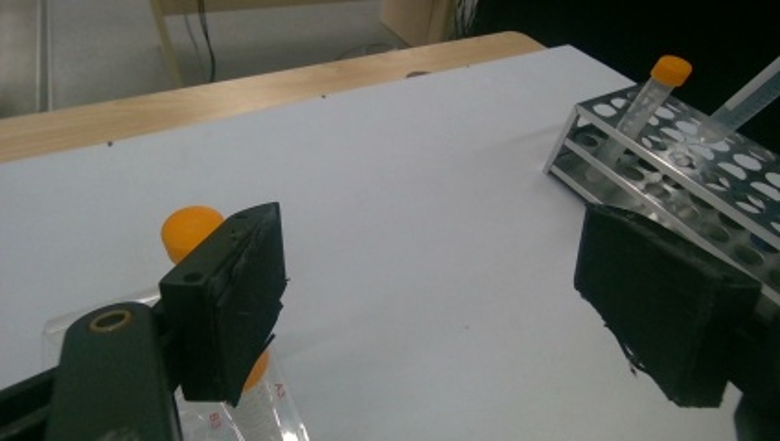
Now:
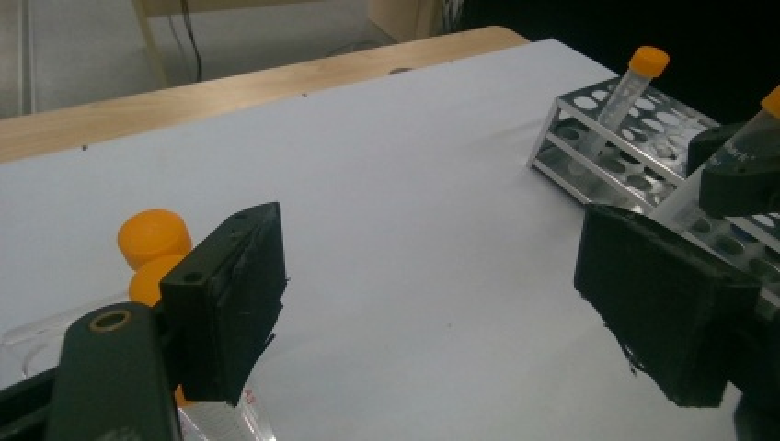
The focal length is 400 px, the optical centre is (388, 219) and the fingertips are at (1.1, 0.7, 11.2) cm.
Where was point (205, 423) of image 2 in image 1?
[240, 415]
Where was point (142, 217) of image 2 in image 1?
[185, 213]
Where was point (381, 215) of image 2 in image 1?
[397, 217]
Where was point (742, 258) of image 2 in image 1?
[762, 268]
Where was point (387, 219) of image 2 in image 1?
[402, 221]
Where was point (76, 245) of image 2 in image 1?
[104, 238]
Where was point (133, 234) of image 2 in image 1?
[175, 228]
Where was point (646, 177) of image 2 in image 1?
[664, 185]
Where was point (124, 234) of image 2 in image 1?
[167, 228]
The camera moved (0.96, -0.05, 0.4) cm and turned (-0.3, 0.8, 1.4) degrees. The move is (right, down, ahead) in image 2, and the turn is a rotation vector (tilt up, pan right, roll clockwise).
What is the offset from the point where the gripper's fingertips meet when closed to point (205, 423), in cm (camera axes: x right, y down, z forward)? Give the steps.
Match in image 1: (240, 415)
Lens distortion: small
Without the rotation = (240, 415) rotated by (0.3, -0.8, -1.4) degrees = (239, 417)
Disparity in x = 239 − 205 = 34 px
Pixels from centre = 239 − 388 = -149 px
Depth = (focal length × move right − pixels from centre × move ahead) / disparity = (400 × 0.96 − (-149) × 0.4) / 34 = (384 − (-59.6)) / 34 = 443.6 / 34 = 13.0 cm
Right of the camera ≈ -6.1 cm
Down from the camera ≈ 6.7 cm
From the fingertips = (right, down, depth) − fingertips = (-6.1, 6.7, 13.0) − (1.1, 0.7, 11.2) = (-7.2, 6.0, 1.8) cm
Between the fingers? no
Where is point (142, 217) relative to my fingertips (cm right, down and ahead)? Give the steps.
Match in image 1: (185, 213)
Lens distortion: small
Without the rotation = (185, 213) rotated by (0.3, -0.8, -1.4) degrees = (178, 216)
Disparity in x = 178 − 142 = 36 px
Pixels from centre = 178 − 388 = -210 px
Depth = (focal length × move right − pixels from centre × move ahead) / disparity = (400 × 0.96 − (-210) × 0.4) / 36 = (384 − (-84)) / 36 = 468 / 36 = 13.0 cm
Right of the camera = (x − centre x) × depth / focal length = (142 − 388) × 13.0 / 400 = -8.0 cm
Down from the camera = (y − centre y) × depth / focal length = (217 − 219) × 13.0 / 400 = -0.1 cm
From the fingertips = (right, down, depth) − fingertips = (-8.0, -0.1, 13.0) − (1.1, 0.7, 11.2) = (-9.1, -0.8, 1.8) cm
Between the fingers? no
